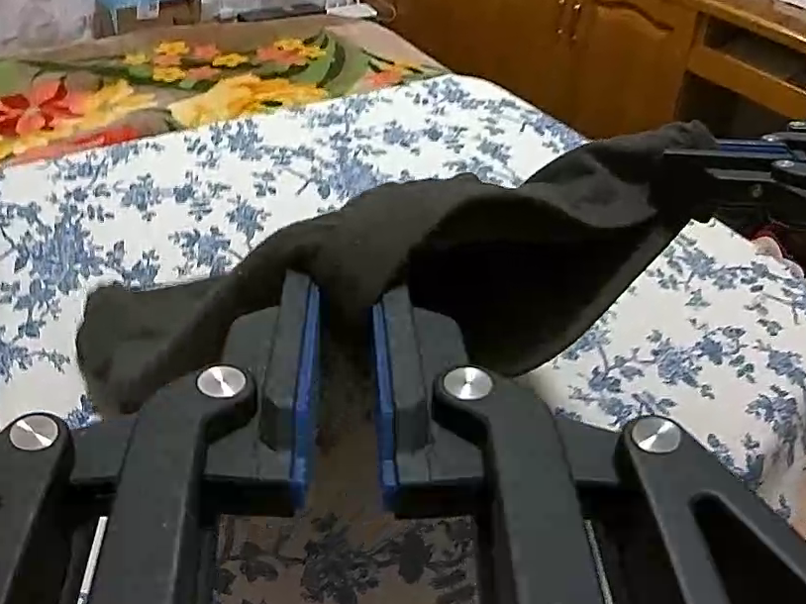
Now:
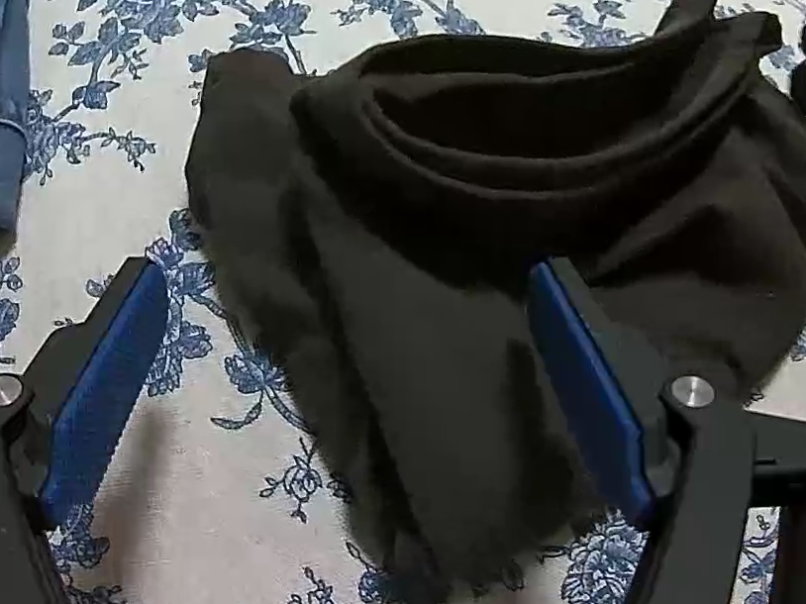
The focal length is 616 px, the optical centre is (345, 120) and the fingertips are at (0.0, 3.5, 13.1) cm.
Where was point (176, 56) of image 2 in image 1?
[78, 303]
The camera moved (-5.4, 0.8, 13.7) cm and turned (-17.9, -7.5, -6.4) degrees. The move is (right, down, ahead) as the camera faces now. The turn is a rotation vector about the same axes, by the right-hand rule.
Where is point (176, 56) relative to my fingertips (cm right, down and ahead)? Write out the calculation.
Match in image 1: (78, 303)
Lens distortion: too large to triangulate
Estimated depth ~ 21.6 cm
Right of the camera ~ -6.1 cm
Down from the camera ~ -2.3 cm
Offset = (right, down, depth) - fingertips = (-6.1, -2.3, 21.6) - (0.0, 3.5, 13.1) = (-6.1, -5.8, 8.5) cm
Is that point where the fingertips would close? no
